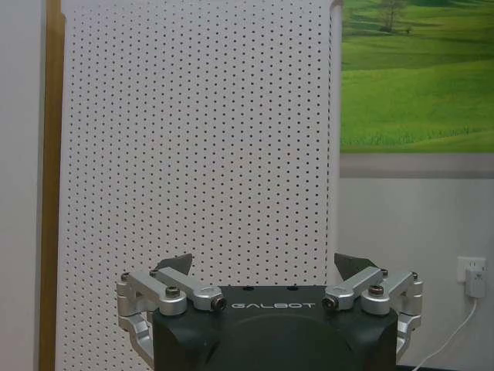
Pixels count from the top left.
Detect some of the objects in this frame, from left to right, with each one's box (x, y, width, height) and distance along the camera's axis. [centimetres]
1. white perforated pegboard: [56, 0, 284, 371], 56.1 cm
2. green landscape picture: [342, 0, 152, 153], 101.2 cm
3. white wall outlet: [457, 257, 30, 26], 97.5 cm
4. white power adapter: [465, 267, 21, 31], 95.3 cm

